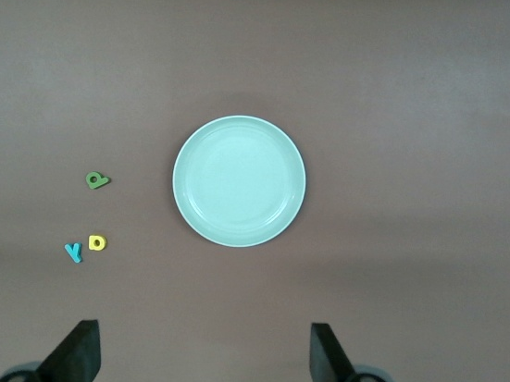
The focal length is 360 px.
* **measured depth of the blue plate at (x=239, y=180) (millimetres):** 552
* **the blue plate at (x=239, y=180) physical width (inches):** 7.7
